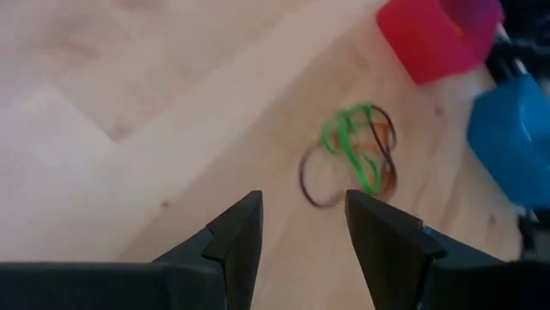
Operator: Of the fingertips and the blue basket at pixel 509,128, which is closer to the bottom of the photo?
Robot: the fingertips
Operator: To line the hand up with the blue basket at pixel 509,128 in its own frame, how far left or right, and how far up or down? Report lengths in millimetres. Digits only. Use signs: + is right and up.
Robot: [288, -30]
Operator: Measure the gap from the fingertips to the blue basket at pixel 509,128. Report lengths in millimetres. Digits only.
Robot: 384
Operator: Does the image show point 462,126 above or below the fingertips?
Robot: above
